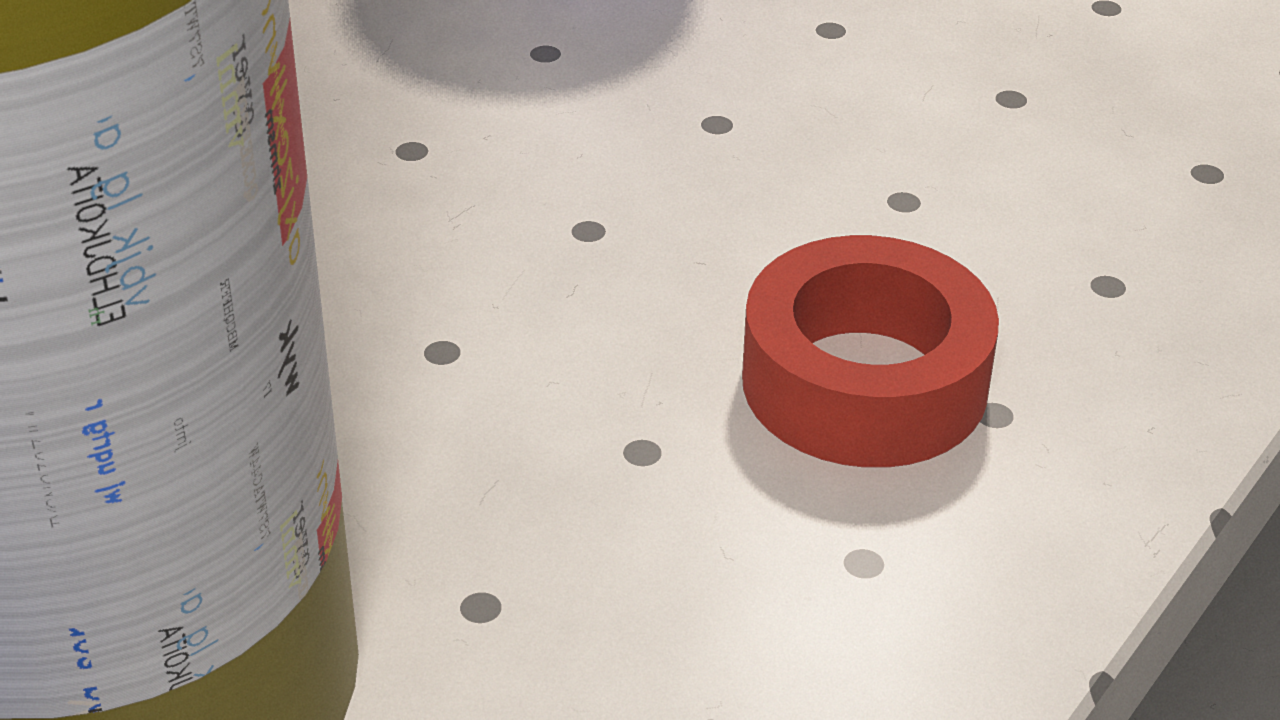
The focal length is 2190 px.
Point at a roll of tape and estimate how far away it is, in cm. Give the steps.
Pixel: (862, 396)
Endpoints: (744, 337), (992, 365)
Size in the image = √((992 - 744)² + (365 - 337)²) = 250 px
Physical size ≈ 4.9 cm
Distance = focal length × physical size / size in the image = 2190 × 4.9 / 250 = 42.9 cm
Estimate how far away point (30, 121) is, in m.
0.267
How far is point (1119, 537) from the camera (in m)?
0.422
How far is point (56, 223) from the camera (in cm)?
27.7
